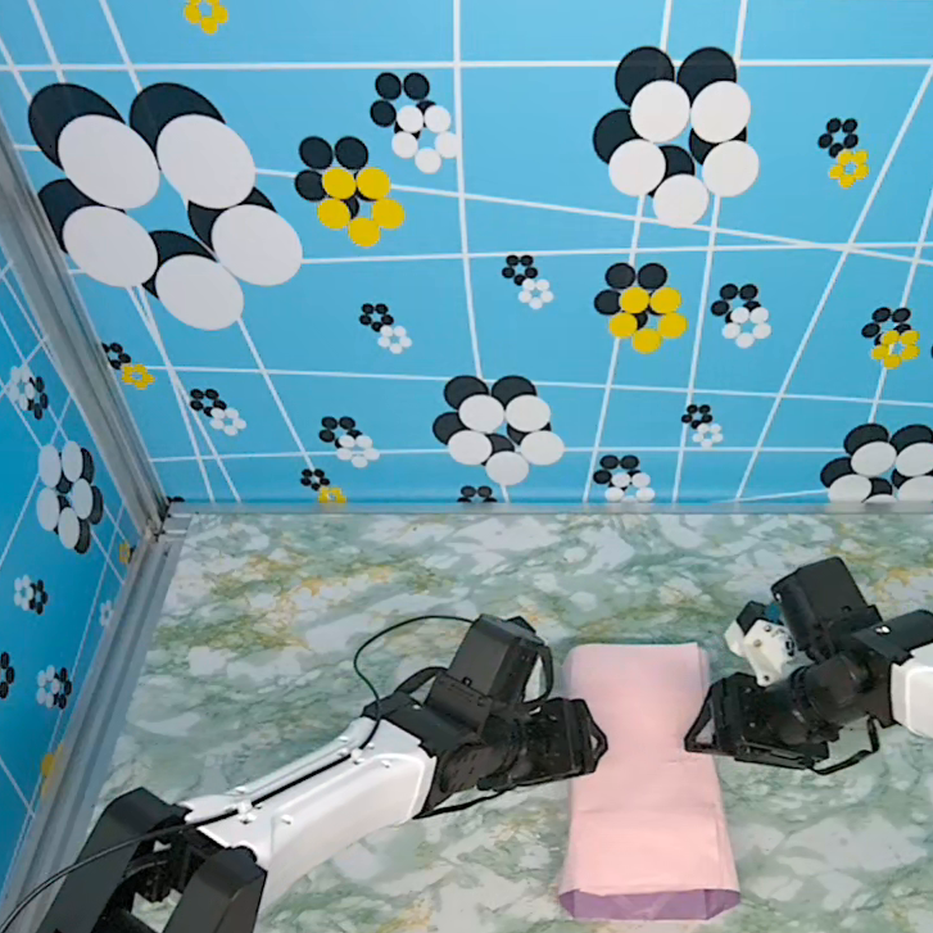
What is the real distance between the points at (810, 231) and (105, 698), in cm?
93.2
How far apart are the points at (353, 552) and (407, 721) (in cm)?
56.6
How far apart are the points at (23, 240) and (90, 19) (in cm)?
22.8
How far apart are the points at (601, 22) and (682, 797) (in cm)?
70.5
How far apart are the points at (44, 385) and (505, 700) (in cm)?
66.6
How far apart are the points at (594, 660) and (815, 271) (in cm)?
48.2
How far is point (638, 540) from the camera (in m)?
1.201
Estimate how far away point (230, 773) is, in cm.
99.1
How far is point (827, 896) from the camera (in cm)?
90.5
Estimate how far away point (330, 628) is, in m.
1.112
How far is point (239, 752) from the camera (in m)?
1.005
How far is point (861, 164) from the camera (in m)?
0.923
